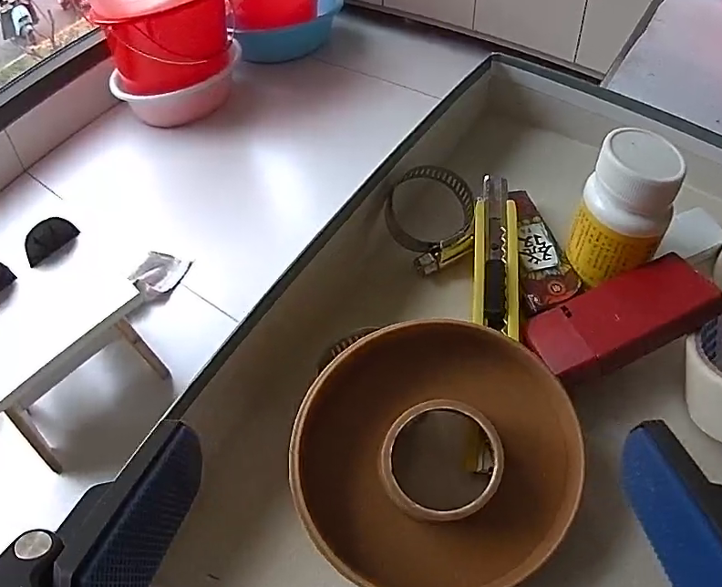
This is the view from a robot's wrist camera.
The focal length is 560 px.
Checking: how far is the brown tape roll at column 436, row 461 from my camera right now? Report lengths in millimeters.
~169 mm
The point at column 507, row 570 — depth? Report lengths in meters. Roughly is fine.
~0.14 m
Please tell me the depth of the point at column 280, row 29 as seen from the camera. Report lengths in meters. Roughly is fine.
~1.29 m
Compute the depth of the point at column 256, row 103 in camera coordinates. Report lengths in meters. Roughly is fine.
~1.26 m
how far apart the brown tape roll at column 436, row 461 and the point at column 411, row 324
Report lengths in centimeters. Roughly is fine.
~5 cm
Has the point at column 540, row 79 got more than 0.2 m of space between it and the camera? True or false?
true
